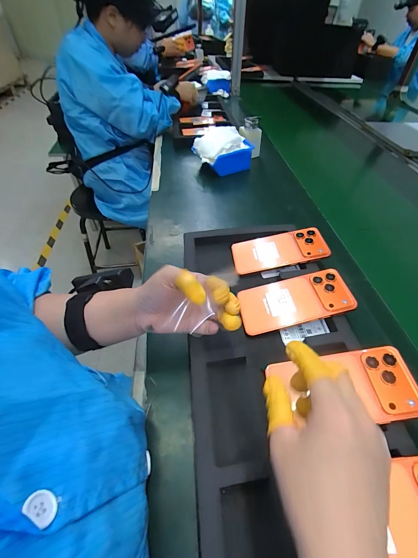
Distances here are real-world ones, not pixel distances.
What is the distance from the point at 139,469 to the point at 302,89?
1788mm

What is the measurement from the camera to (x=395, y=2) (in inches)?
61.85

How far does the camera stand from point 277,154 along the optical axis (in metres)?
0.791

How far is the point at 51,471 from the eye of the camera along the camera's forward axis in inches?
7.90

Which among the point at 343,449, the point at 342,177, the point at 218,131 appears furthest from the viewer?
the point at 342,177

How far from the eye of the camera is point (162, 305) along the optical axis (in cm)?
28.8

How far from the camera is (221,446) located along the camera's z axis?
0.284 metres

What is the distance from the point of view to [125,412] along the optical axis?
0.848ft

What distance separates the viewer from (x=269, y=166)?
74.9cm

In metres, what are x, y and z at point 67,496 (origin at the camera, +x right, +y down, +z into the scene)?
(-0.091, 0.140, 0.200)

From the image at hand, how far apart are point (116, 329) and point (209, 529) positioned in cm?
19.7

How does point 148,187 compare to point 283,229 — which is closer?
point 283,229

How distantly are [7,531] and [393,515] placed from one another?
283 millimetres

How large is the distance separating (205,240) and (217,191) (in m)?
0.227

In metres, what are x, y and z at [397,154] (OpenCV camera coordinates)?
(0.661, -0.440, 0.795)

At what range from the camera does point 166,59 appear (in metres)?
1.506

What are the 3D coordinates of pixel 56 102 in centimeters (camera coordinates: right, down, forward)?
(-65.4, -78.0, 112.5)

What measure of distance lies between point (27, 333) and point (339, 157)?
158.0 centimetres

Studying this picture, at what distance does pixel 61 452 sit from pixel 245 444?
0.170m

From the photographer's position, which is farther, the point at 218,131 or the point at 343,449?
the point at 218,131

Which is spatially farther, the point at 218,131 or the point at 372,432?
the point at 218,131

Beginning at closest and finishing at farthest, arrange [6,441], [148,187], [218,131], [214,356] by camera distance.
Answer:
1. [6,441]
2. [214,356]
3. [218,131]
4. [148,187]

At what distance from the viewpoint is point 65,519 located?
0.193 m
